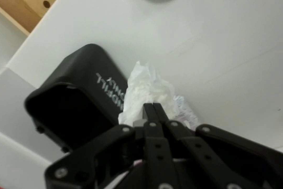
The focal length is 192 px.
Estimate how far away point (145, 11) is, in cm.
34.7
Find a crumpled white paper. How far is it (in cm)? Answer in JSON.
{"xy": [142, 86], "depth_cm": 18.3}
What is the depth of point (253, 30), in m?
0.34
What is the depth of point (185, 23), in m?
0.35
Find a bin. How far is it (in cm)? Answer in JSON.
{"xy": [89, 65], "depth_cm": 32.2}
